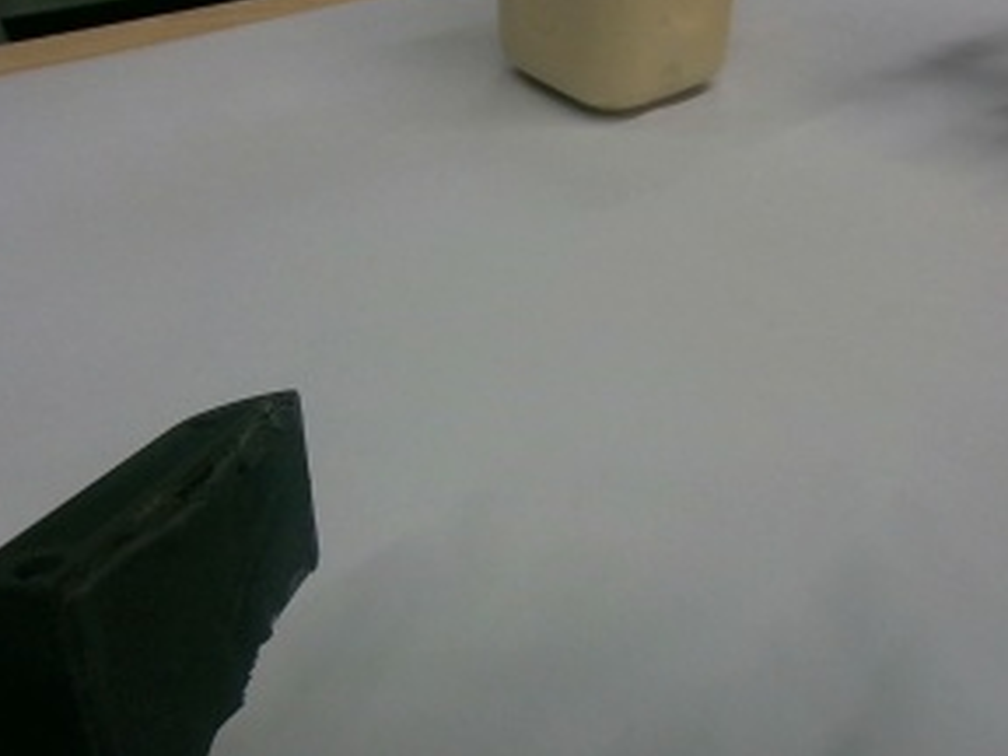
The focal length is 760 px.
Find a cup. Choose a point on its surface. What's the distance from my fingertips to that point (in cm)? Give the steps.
Where the fingertips would meet: at (680, 446), depth ≈ 11.4 cm
Cup: at (621, 33), depth ≈ 29.5 cm
Ahead = object depth - fingertip depth = 29.5 - 11.4 = 18.1 cm
Right of the fingertips ≈ -0.8 cm
Down from the fingertips ≈ -14.9 cm
Total distance = √(ahead² + right² + down²) = √(18.1² + (-0.8)² + (-14.9)²) = 23.5 cm
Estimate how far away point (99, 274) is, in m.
0.231
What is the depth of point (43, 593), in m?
0.052
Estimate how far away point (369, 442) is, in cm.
19.0
